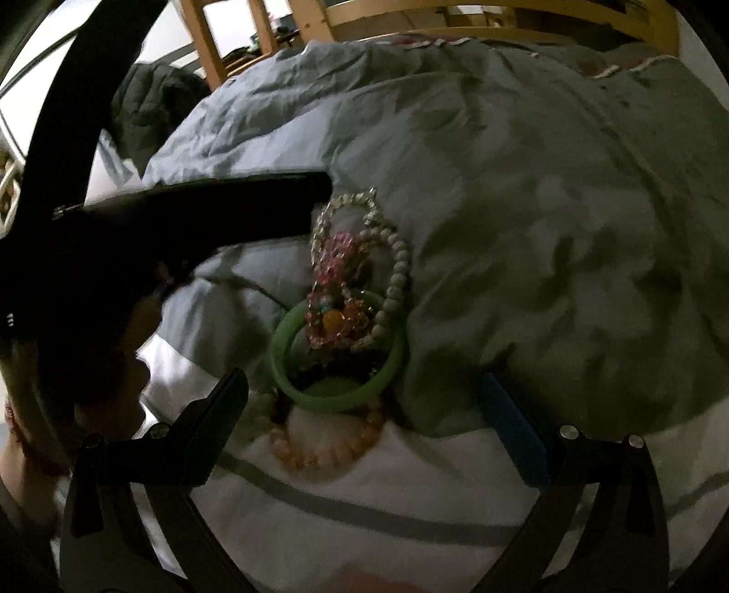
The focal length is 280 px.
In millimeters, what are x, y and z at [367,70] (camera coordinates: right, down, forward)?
(3, -284, 272)

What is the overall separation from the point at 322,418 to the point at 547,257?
0.148 meters

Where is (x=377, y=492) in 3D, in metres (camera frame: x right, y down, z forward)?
(0.005, 0.083, 0.098)

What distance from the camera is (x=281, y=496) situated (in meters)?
0.105

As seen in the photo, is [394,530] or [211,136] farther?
[211,136]

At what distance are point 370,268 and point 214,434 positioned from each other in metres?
0.121

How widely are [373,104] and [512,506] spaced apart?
13.02 inches

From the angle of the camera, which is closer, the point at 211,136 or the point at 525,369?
the point at 525,369

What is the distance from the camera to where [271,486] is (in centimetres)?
11.0

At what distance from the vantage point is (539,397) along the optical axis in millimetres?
96

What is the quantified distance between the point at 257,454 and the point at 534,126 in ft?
1.003

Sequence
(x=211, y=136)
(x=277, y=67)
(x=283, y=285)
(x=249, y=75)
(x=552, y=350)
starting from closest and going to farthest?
(x=552, y=350) < (x=283, y=285) < (x=277, y=67) < (x=249, y=75) < (x=211, y=136)

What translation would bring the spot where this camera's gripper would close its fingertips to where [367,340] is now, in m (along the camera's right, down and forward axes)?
(0.000, -0.013, 0.014)

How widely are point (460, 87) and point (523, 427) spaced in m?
0.326

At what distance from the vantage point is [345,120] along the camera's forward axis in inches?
9.35

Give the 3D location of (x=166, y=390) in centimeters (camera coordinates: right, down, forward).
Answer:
(-13.5, 6.5, 14.9)

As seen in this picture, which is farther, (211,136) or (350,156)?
(211,136)

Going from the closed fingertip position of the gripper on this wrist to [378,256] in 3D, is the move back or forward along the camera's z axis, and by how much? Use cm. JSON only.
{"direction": "forward", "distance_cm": 3.8}

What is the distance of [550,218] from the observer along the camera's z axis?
0.462ft

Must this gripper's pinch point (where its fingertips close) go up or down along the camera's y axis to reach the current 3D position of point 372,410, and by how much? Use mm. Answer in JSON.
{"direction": "down", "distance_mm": 20}

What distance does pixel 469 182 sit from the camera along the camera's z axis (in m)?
0.174

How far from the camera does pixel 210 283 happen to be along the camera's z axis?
19.7cm

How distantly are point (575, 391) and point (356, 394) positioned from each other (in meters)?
0.101

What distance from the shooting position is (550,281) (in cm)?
12.5

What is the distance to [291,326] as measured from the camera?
0.163 m

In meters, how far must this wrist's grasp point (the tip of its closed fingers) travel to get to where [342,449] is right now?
0.040

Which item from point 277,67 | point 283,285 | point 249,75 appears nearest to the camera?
point 283,285
